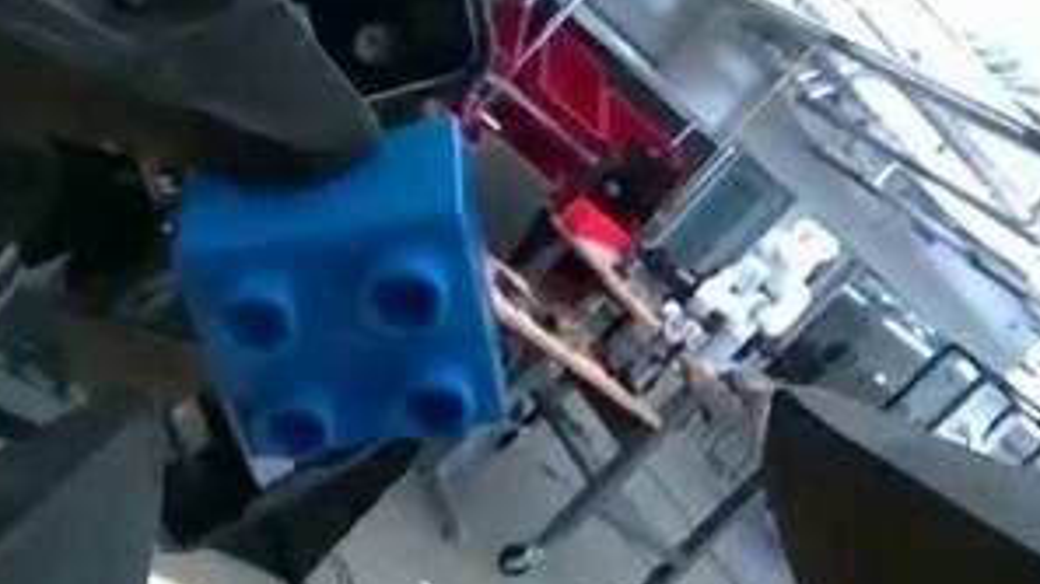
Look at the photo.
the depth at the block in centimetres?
about 12.5 cm
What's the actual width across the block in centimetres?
about 3.3 cm
